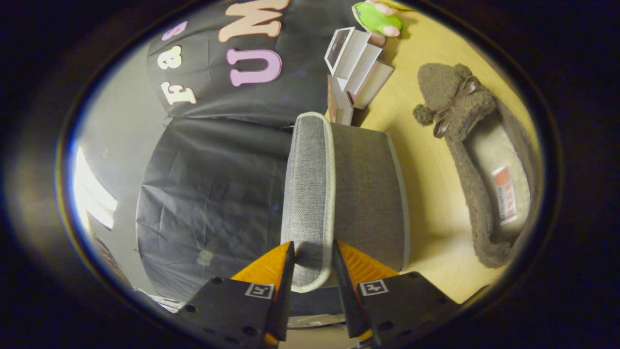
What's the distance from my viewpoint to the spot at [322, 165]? 16.4 cm
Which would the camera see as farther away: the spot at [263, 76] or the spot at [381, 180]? the spot at [263, 76]
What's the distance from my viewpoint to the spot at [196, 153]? 90.3 cm
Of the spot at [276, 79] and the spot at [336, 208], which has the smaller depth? the spot at [336, 208]
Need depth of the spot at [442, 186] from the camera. 16.6 cm
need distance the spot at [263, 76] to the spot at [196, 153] 75.0 cm
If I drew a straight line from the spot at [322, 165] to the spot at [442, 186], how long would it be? 17.0 cm
